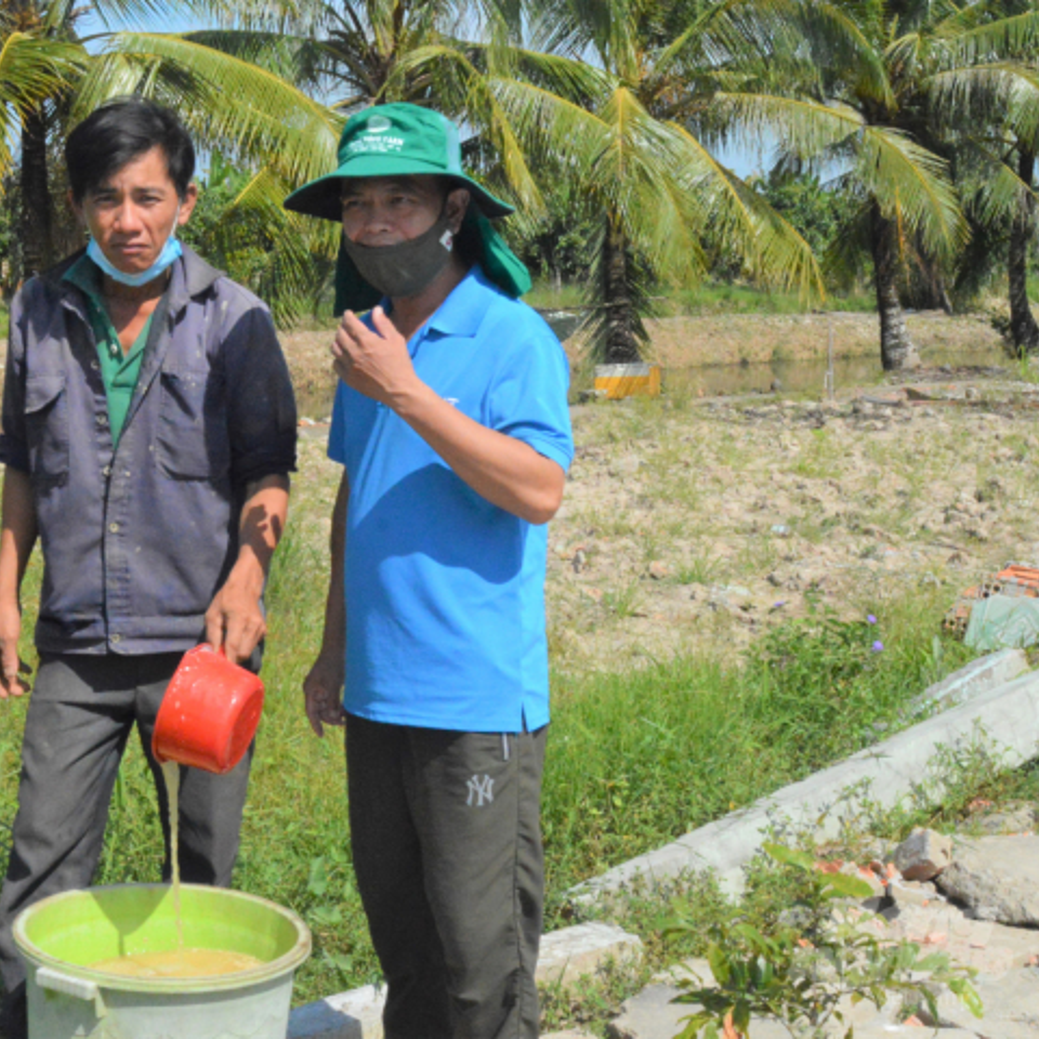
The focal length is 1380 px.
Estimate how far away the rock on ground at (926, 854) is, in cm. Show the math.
Edges: (893, 854), (951, 854)
True span ≈ 14.3 cm
Span in pixels = 951 − 893 = 58 px
Distance = focal length × true span / span in pixels = 1380 × 14.3 / 58 = 340.2 cm
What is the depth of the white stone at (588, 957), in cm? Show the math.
Edges: (534, 974), (640, 939)
True span ≈ 23.4 cm
Span in pixels = √((640 − 534)² + (974 − 939)²) = 112 px
Distance = focal length × true span / span in pixels = 1380 × 23.4 / 112 = 288.3 cm
